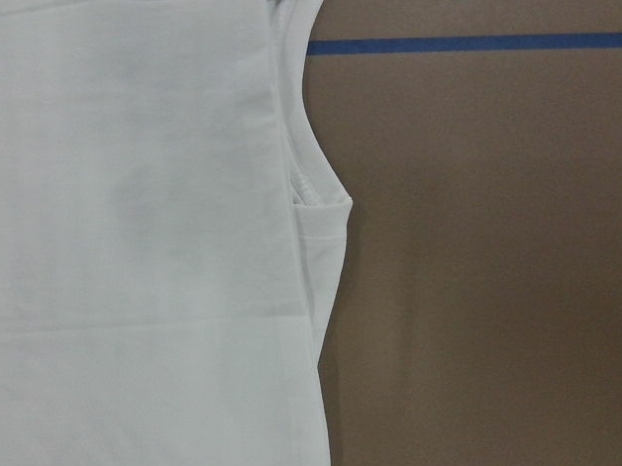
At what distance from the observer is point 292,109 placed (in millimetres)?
311

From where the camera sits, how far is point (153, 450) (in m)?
0.308

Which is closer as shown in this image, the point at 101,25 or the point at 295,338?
the point at 295,338

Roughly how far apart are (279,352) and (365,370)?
58mm

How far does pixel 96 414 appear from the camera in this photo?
0.312m

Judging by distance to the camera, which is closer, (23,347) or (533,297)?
(533,297)

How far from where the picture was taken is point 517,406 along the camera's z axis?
293 mm

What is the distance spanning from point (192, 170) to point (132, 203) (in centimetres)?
4.8

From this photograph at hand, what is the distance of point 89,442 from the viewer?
0.311 m

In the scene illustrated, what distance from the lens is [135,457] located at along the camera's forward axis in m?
0.309

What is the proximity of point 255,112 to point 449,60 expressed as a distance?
135mm

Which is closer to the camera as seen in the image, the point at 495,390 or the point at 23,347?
the point at 495,390

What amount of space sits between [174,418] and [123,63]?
0.820 ft

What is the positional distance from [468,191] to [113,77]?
26.0cm

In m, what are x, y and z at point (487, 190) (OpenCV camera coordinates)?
(0.116, -0.028, 0.300)

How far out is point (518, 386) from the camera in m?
0.293

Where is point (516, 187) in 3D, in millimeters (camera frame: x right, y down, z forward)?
(134, -30, 299)

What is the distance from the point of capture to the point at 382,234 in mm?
305

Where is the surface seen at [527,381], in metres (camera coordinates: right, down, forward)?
(0.139, 0.095, 0.293)

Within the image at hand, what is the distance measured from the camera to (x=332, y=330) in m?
0.305

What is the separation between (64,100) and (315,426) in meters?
0.289
